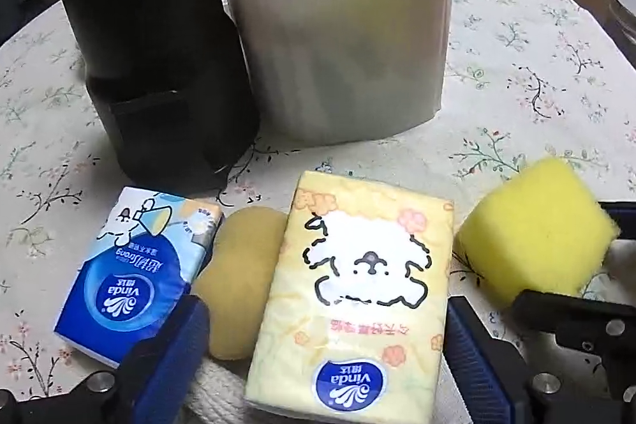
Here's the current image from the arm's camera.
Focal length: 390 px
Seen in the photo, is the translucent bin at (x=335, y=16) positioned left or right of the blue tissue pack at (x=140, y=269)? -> right
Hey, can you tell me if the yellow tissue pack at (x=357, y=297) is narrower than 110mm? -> yes
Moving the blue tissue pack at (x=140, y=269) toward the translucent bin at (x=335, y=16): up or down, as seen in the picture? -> up
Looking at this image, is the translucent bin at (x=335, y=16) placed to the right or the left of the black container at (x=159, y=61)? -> right
